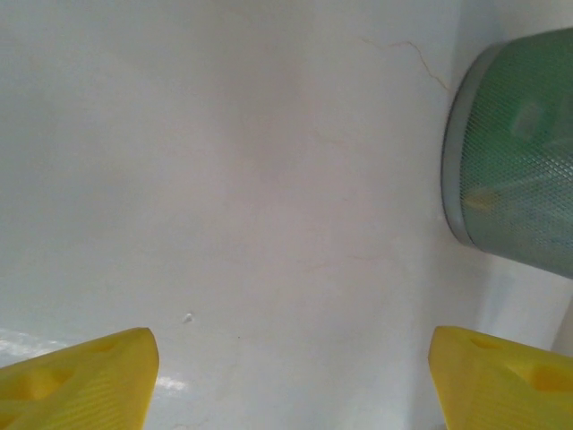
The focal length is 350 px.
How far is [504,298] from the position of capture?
477 mm

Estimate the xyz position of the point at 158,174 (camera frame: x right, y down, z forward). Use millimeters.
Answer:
(-63, -20, 170)

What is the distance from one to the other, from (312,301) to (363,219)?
0.073 metres

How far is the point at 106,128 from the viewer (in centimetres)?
15.3

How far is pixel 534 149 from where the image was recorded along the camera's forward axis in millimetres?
254

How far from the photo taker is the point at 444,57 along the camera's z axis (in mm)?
290

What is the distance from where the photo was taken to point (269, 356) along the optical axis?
0.237 meters

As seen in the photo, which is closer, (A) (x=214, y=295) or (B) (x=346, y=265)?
(A) (x=214, y=295)

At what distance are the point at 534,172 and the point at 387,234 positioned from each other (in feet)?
0.376

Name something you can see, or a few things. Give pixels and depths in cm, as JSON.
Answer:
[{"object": "bin", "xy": [518, 151], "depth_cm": 26.3}]

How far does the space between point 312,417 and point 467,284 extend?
0.236 metres

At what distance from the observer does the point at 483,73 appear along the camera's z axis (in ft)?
0.994

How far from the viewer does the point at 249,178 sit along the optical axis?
201mm

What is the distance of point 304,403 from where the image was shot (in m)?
0.268

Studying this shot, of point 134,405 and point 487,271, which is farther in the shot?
point 487,271

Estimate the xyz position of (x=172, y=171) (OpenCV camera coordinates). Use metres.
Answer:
(-0.057, -0.021, 0.174)

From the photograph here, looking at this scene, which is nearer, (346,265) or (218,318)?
(218,318)

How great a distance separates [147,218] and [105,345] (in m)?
0.098
